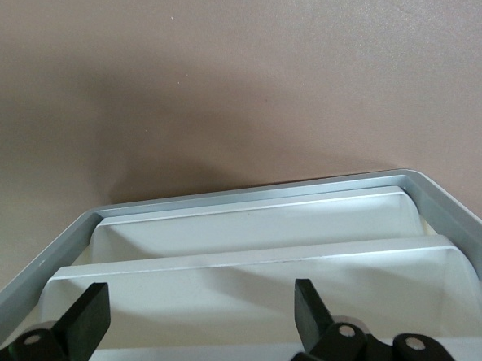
<question>how far is the cream drawer fronts at pixel (254,267) off the gripper centerline, left or right?</question>
<answer>2.8 centimetres right</answer>
<question>Robot self-check: advance 5.4 centimetres in gripper direction; still short of the cream drawer fronts at pixel (254,267)? Yes or no?</question>
<answer>no</answer>
